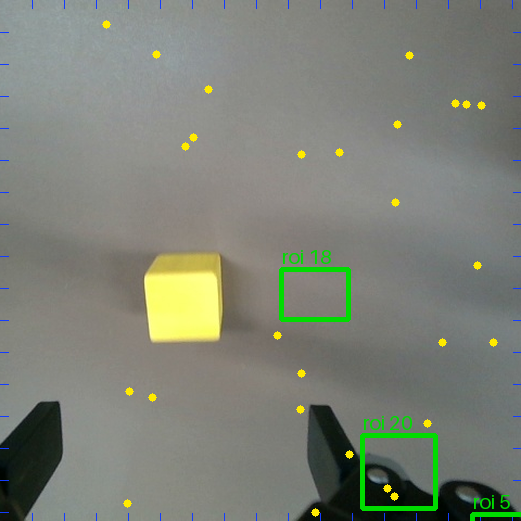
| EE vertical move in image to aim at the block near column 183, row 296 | Up. |
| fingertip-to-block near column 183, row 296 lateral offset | Left: 10 millimetres. |
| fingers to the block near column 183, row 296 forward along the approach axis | 122 millimetres. |
